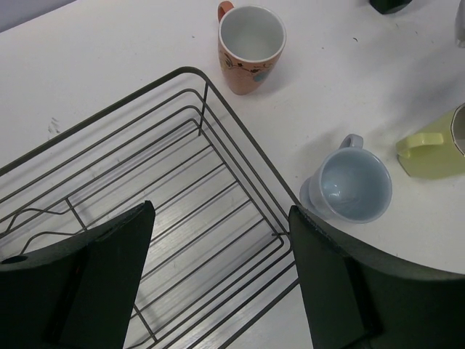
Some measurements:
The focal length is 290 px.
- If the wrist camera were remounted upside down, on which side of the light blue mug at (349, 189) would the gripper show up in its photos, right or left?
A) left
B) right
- B
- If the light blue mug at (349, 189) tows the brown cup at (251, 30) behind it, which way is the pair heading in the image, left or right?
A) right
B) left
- A
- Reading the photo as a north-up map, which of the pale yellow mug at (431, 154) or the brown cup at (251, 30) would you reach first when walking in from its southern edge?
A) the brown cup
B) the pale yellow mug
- B
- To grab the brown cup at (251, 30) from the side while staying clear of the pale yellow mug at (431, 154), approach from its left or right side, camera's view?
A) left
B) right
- A
